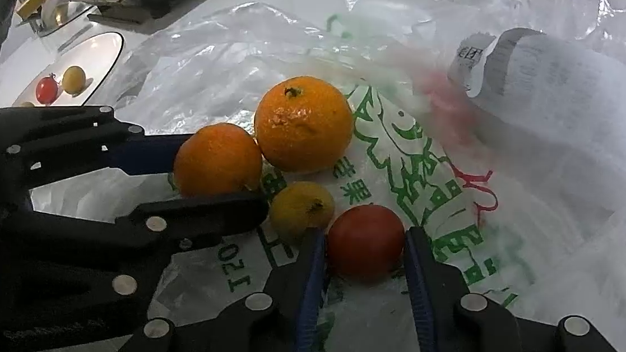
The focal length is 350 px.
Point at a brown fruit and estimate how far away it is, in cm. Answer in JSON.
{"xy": [364, 244], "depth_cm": 11.2}
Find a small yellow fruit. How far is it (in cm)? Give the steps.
Position in the image: (302, 205)
Edges: (273, 228), (329, 193)
Apparent size = sqrt((329 - 273)**2 + (228 - 193)**2) = 66 px
Real size ~ 2.5 cm
Depth = focal length * real size / apparent size = 350 * 2.5 / 66 = 13.3 cm
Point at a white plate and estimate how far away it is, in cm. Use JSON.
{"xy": [96, 54], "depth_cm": 25.8}
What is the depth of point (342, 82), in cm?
16.4
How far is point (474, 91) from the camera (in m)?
0.096
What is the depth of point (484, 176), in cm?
12.3
